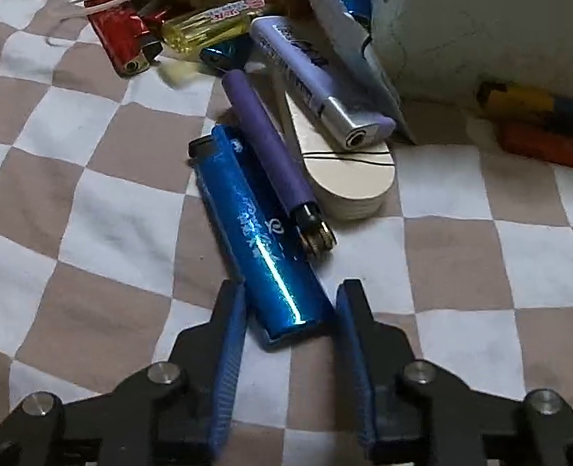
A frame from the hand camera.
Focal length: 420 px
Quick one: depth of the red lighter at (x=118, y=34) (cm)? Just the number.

17.5

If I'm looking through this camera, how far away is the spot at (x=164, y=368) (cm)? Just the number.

8.1

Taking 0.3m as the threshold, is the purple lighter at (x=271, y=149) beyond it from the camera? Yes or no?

No

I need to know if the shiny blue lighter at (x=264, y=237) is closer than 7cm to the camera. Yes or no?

No

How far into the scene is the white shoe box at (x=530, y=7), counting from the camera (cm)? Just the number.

13.3

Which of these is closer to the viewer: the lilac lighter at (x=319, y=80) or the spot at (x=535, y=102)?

lilac lighter at (x=319, y=80)

